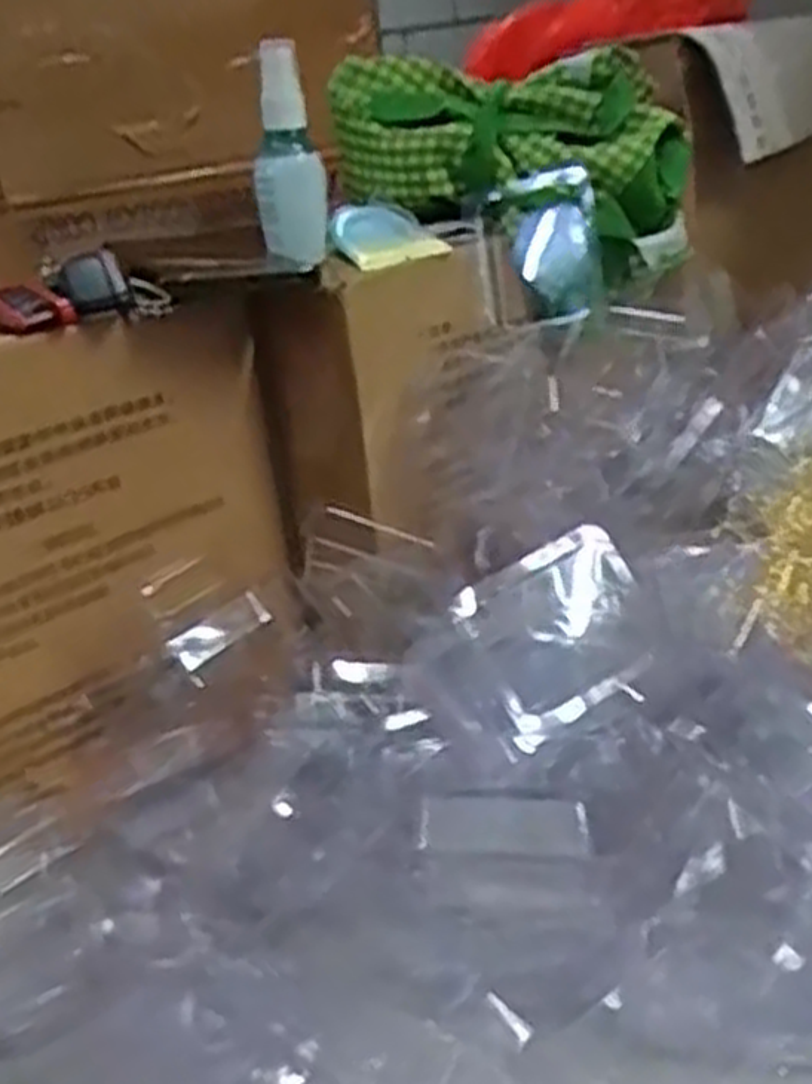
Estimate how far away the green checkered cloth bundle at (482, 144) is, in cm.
71.2
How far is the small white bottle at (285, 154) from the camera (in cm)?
66.5
